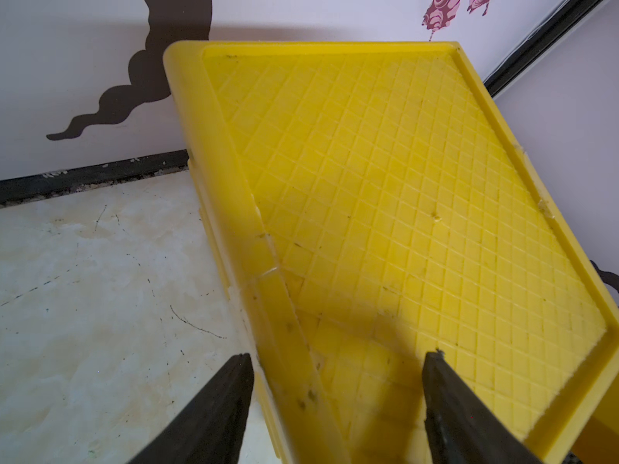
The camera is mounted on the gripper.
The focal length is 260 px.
Q: Is it more than 50cm from the camera to the floor at (77,301)?
A: No
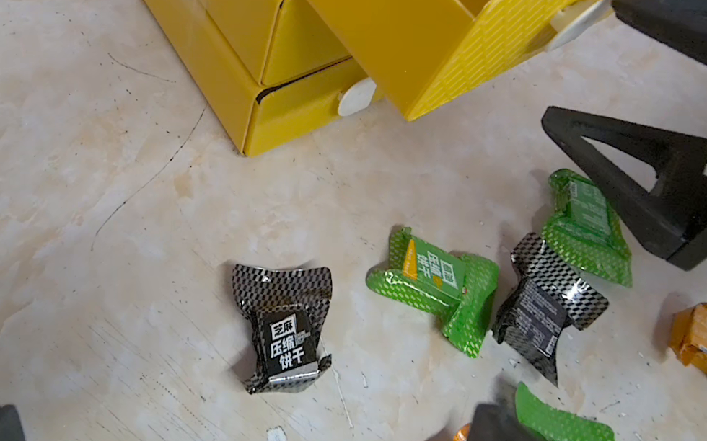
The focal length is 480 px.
Q: Is it more than 15cm from the camera to the top drawer at (369,1)?
A: Yes
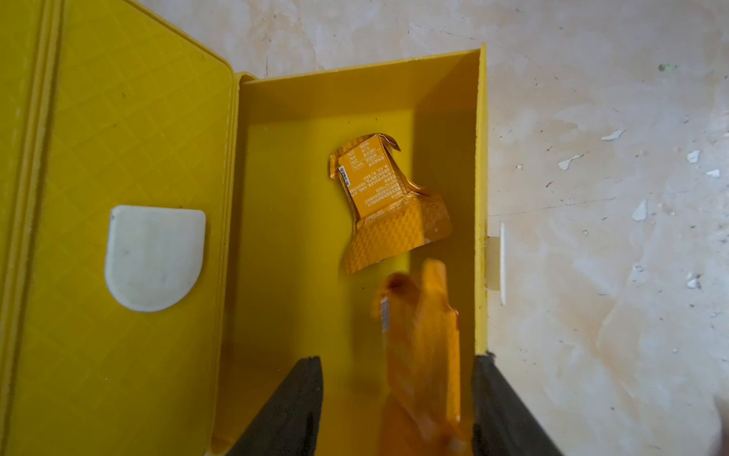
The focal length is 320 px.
Q: Is it more than 40cm from the camera to the pulled-out yellow drawer at (364,88)?
A: No
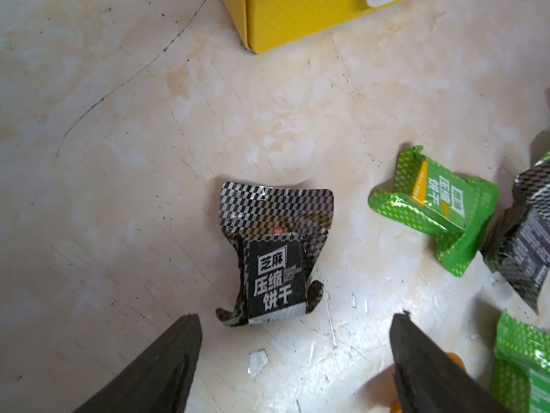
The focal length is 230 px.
Q: Is it more than 30cm from the camera to the black packet at (272,257)?
A: No
